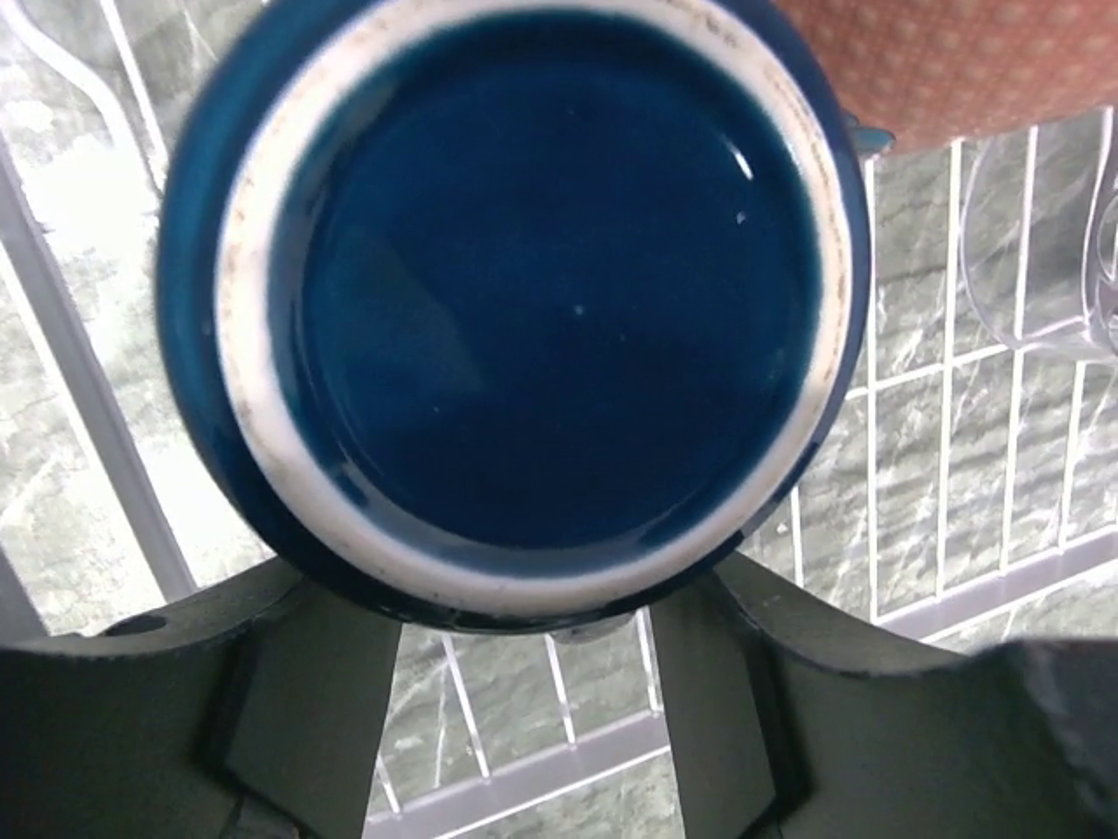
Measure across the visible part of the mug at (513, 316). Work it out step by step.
Real size ≈ 7.6 cm
Edges: (158, 316), (863, 316)
Size in pixels = 863 - 158 = 705 px
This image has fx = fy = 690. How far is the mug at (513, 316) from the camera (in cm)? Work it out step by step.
Distance from the camera = focal length · real size / size in pixels = 690 · 7.6 / 705 = 7.4 cm
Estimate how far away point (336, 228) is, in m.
0.068
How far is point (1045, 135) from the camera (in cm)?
23.6
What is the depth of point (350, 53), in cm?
6.1
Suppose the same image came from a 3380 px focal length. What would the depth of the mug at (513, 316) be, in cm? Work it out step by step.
Distance from the camera = focal length · real size / size in pixels = 3380 · 7.6 / 705 = 36.4 cm
